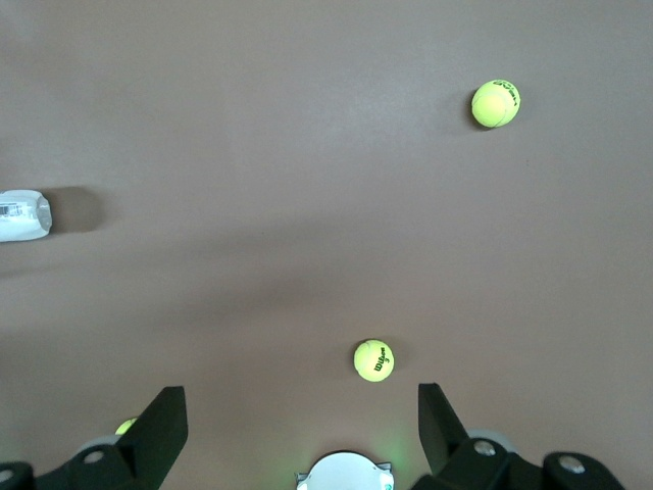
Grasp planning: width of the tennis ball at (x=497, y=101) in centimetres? 6.6 cm
